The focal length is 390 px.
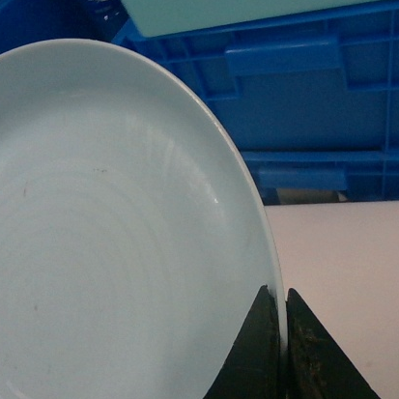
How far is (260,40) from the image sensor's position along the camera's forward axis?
348 millimetres

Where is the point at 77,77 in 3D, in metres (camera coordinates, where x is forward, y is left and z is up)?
(0.136, 0.040, 0.041)

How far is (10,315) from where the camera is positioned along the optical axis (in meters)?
0.14

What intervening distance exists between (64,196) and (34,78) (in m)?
0.04

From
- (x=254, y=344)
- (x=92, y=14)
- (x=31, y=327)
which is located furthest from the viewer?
(x=92, y=14)

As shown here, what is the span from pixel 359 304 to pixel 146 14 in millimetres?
336

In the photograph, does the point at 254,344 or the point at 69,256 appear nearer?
the point at 254,344

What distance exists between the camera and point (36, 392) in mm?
134

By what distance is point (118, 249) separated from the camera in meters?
0.13

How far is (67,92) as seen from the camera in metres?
0.14

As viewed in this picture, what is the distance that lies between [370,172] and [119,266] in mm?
370

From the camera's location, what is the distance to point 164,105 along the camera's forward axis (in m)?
0.12

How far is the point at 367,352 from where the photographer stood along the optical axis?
32.3 cm

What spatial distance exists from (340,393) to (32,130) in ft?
0.45

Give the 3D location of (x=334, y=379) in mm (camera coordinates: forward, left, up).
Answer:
(65, -24, -32)

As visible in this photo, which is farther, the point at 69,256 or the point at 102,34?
the point at 102,34

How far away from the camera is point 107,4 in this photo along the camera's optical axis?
68.2 centimetres

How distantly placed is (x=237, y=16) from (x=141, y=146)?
0.26m

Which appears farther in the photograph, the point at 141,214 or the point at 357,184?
the point at 357,184

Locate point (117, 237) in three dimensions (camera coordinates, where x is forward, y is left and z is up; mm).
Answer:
(128, 26, -13)

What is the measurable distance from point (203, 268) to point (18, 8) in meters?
0.72

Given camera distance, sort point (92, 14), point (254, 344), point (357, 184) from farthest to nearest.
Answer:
point (92, 14) > point (357, 184) > point (254, 344)

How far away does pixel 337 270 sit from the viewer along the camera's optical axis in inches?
15.15
